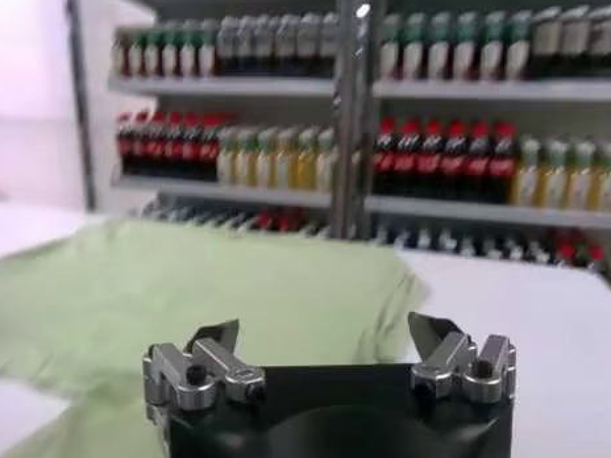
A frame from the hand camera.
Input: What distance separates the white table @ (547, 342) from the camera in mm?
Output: 361
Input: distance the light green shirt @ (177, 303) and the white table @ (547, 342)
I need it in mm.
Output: 324
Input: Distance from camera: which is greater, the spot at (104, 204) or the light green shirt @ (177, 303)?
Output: spot at (104, 204)
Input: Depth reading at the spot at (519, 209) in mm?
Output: 860
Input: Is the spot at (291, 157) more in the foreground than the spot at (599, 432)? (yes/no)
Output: no
